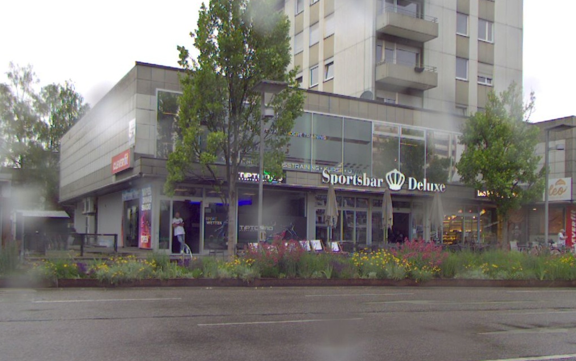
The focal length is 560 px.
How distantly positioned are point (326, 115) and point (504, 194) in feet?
31.6

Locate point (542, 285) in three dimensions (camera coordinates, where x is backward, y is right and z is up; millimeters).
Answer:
(-15950, 7057, -2835)

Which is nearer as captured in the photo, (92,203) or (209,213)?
(209,213)

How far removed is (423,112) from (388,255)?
1691cm

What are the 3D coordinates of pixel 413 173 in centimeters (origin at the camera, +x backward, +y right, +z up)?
(-3472, 757, 34)

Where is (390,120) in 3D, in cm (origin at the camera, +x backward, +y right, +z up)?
(-3045, 538, 303)

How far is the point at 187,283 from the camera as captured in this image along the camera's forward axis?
1365 cm

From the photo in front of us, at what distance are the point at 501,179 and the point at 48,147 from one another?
57.4 meters

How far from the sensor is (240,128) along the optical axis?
21.7 m

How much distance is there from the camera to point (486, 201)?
35032 mm

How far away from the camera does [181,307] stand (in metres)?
9.61

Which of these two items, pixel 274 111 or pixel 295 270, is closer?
pixel 295 270

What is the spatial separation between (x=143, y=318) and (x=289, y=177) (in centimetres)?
1767

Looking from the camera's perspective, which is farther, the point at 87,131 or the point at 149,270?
the point at 87,131

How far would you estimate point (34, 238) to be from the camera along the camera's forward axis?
21.0 metres

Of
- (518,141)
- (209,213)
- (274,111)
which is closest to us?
(274,111)

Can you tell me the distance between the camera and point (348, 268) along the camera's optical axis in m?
15.4

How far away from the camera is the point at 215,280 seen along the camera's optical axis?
46.1ft

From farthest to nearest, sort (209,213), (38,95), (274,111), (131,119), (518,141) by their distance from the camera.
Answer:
(38,95) > (518,141) > (209,213) > (131,119) > (274,111)

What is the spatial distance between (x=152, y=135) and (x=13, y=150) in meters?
45.0

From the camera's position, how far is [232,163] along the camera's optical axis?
70.3ft

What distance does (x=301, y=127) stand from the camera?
90.0 ft

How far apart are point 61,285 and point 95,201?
21108 millimetres
